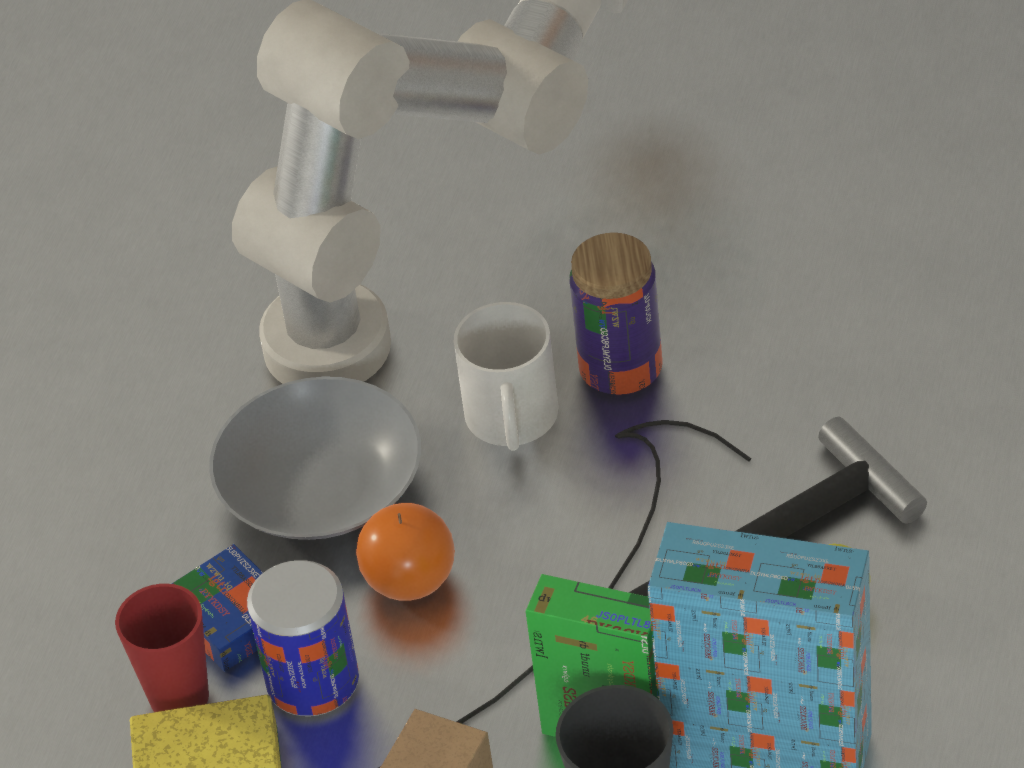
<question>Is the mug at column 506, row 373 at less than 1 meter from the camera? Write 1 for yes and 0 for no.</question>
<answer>0</answer>
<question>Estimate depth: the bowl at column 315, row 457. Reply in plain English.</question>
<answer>Depth: 2.80 meters.</answer>
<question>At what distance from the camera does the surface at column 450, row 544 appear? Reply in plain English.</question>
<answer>Maybe 2.66 meters.</answer>
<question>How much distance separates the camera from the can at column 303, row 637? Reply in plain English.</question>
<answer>Depth: 2.54 meters.</answer>
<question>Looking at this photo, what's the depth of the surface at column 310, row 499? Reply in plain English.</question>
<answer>It's roughly 2.76 meters from the lens.</answer>
